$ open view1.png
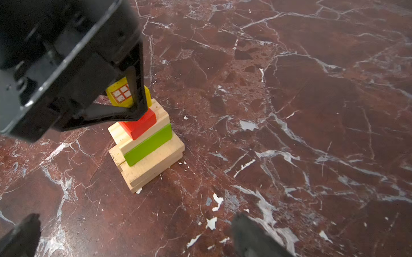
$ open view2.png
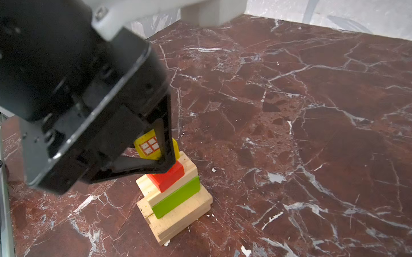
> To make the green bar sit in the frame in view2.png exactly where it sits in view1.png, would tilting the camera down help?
yes
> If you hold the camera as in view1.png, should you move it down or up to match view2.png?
up
